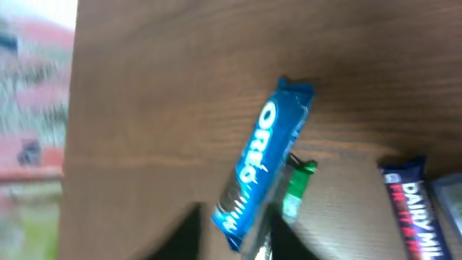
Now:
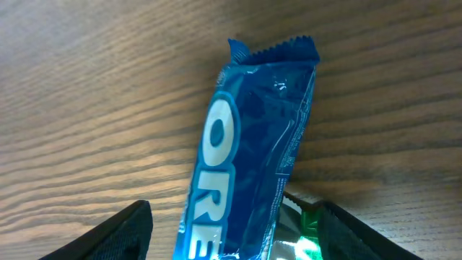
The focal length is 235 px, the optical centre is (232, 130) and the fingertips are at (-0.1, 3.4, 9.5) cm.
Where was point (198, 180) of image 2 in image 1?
[254, 131]
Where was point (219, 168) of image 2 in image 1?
[265, 129]
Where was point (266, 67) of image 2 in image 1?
[293, 93]
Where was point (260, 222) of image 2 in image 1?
[278, 155]
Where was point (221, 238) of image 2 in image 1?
[260, 158]
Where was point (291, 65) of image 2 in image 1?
[303, 94]
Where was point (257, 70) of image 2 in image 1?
[289, 93]
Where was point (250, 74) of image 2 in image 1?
[286, 95]
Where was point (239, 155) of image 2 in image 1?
[275, 127]
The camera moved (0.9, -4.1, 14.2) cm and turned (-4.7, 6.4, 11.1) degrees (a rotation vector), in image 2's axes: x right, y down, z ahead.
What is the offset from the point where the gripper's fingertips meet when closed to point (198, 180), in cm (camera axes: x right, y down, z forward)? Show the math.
In image 1: (254, 131)
Lens distortion: small
With the camera's turn undone = (254, 131) rotated by (4.7, -6.4, -11.1) degrees = (226, 110)
Disparity in y = 110 - 180 = -70 px
Pixels from centre = 110 - 130 = -20 px
Depth = (focal length · move down - pixels from centre · move ahead) / disparity = (235 · (-4.1) - (-20) · 14.2) / (-70) = (-963.5 - (-284)) / (-70) = -679.5 / (-70) = 9.7 cm
Right of the camera = (x - centre x) · depth / focal length = (198 - 232) · 9.7 / 235 = -1.4 cm
Down from the camera = (y - centre y) · depth / focal length = (180 - 130) · 9.7 / 235 = 2.1 cm
From the fingertips = (right, down, depth) - fingertips = (-1.4, 2.1, 9.7) - (-0.1, 3.4, 9.5) = (-1.3, -1.3, 0.2) cm
Would the fingertips close on that exact spot? maybe
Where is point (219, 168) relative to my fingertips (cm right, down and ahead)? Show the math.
In image 1: (265, 129)
Lens distortion: small
With the camera's turn undone = (265, 129) rotated by (4.7, -6.4, -11.1) degrees = (236, 106)
Disparity in y = 106 - 168 = -62 px
Pixels from centre = 106 - 130 = -24 px
Depth = (focal length · move down - pixels from centre · move ahead) / disparity = (235 · (-4.1) - (-24) · 14.2) / (-62) = (-963.5 - (-340.8)) / (-62) = -622.7 / (-62) = 10.0 cm
Right of the camera = (x - centre x) · depth / focal length = (219 - 232) · 10.0 / 235 = -0.6 cm
Down from the camera = (y - centre y) · depth / focal length = (168 - 130) · 10.0 / 235 = 1.6 cm
From the fingertips = (right, down, depth) - fingertips = (-0.6, 1.6, 10.0) - (-0.1, 3.4, 9.5) = (-0.5, -1.8, 0.5) cm
Would the fingertips close on that exact spot? maybe
